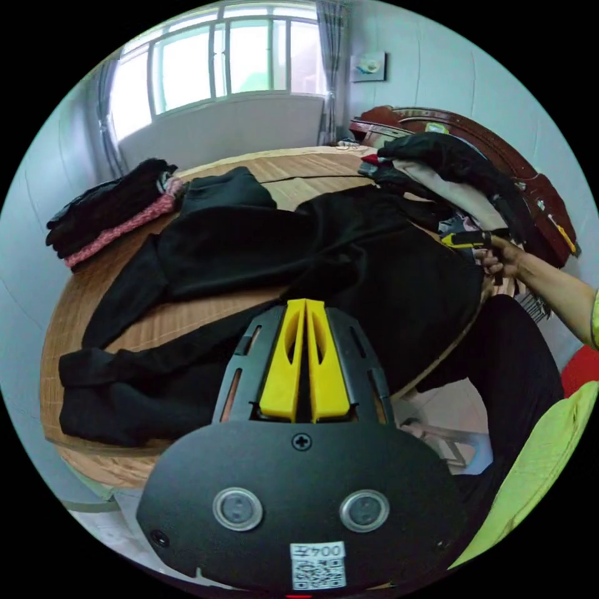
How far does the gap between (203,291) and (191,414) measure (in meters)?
0.189

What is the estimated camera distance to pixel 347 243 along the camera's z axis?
31.0 centimetres

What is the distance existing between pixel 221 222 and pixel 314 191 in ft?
1.211

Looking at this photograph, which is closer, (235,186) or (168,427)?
(168,427)

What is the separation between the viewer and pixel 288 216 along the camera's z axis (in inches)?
12.76

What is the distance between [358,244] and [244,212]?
22.8cm

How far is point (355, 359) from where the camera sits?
0.080 metres

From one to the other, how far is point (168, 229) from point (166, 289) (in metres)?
0.146

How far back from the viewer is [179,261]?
11.61 inches

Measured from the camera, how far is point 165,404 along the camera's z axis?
16.6 cm

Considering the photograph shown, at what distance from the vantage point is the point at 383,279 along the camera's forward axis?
0.273 meters

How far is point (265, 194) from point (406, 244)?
0.351 metres

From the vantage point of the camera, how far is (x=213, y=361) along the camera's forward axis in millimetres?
205

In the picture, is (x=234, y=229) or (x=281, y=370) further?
(x=234, y=229)

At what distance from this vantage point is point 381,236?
0.326 metres

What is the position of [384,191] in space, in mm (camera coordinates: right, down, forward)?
(301, -409, 512)

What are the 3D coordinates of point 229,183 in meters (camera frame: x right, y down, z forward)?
(-0.213, -0.363, 0.427)

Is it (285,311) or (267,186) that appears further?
(267,186)

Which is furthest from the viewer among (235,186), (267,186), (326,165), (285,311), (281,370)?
(326,165)

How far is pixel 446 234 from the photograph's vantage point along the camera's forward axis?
38.7cm

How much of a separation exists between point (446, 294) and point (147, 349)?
528 mm

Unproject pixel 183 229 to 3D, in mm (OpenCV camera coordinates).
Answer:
(-246, -158, 300)

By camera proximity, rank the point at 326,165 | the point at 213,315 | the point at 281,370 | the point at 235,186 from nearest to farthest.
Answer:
the point at 281,370, the point at 213,315, the point at 235,186, the point at 326,165
